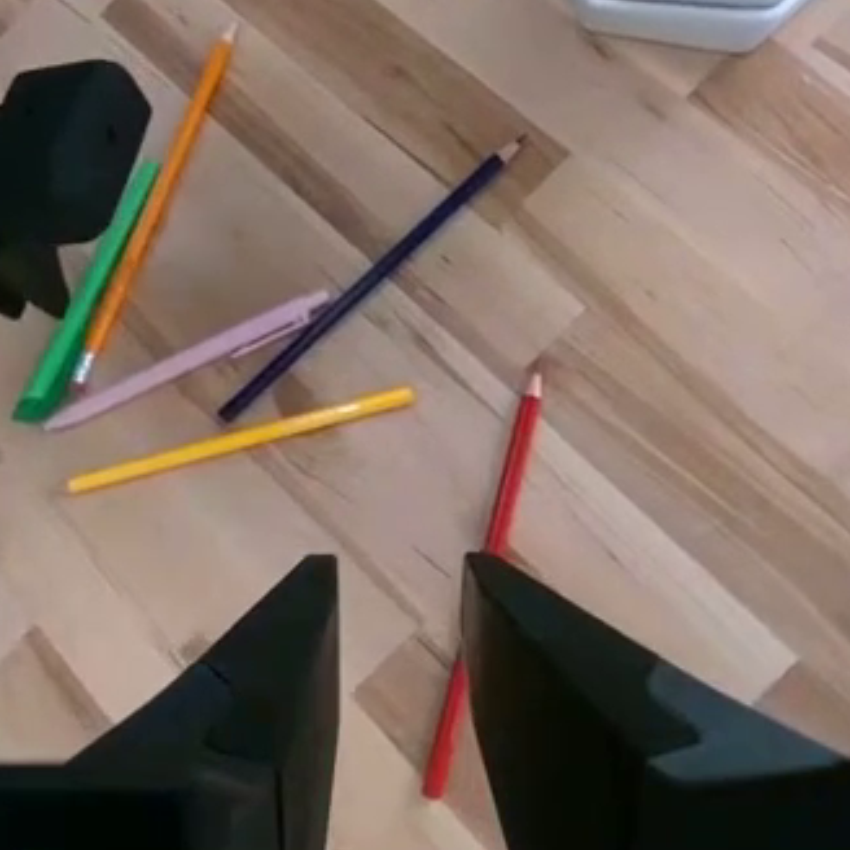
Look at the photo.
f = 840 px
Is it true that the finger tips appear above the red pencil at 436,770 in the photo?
Yes
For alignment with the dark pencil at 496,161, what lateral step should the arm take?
Right 5.9 centimetres
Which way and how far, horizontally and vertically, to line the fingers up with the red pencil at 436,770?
Right 3.1 centimetres, then down 17.4 centimetres
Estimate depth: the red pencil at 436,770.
Approx. 32.0 centimetres
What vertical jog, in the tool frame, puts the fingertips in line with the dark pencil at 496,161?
Up 4.3 centimetres
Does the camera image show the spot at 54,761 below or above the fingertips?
Below
